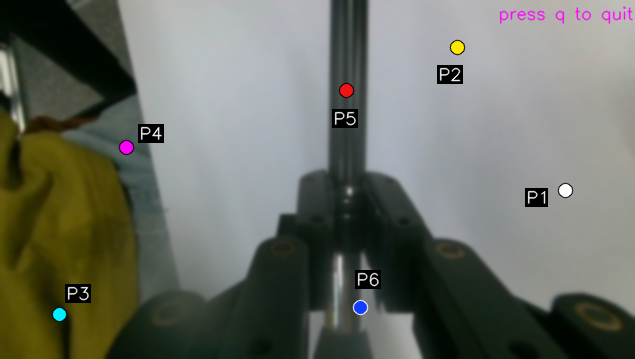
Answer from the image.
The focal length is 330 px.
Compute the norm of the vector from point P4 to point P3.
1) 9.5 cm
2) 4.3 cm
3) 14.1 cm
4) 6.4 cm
3)
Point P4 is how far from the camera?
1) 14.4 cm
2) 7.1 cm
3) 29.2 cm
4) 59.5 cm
3)
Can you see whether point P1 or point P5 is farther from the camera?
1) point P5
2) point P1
2)
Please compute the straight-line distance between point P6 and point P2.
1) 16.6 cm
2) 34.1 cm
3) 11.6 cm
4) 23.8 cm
1)
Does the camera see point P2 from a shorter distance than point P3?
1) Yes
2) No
1)
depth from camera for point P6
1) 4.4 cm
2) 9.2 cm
2)
